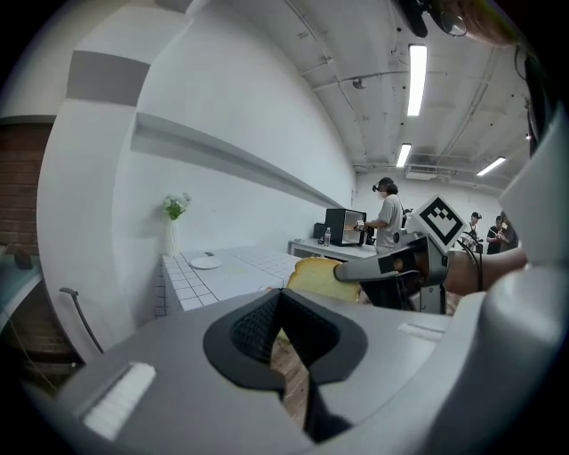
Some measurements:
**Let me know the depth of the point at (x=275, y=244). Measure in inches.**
56.5

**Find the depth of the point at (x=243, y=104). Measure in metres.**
0.726

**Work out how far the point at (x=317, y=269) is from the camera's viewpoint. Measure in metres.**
0.195

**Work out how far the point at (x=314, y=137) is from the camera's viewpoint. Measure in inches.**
61.9

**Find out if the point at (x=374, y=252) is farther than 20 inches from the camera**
yes

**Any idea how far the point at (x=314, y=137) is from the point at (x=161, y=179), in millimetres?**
1750

